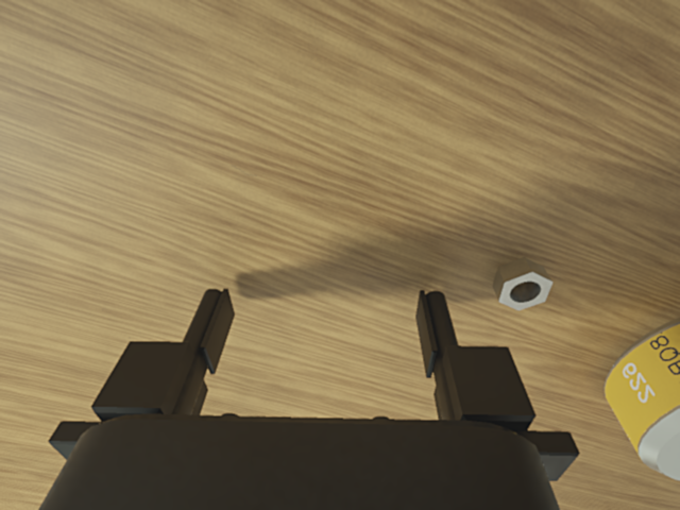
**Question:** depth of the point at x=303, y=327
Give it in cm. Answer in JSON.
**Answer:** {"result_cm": 15.8}

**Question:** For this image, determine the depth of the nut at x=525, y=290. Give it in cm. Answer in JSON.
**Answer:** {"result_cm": 13.6}

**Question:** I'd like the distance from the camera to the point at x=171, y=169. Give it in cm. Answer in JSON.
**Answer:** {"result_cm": 11.4}

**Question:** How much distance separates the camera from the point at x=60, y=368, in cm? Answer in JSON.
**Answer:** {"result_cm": 18.3}

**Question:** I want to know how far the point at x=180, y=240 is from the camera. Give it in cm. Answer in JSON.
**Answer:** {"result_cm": 13.1}

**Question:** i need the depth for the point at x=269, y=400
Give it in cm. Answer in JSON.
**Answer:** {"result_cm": 19.4}

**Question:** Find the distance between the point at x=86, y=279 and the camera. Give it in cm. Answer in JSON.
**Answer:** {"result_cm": 14.5}

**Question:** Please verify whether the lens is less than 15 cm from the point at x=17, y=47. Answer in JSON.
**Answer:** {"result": true}

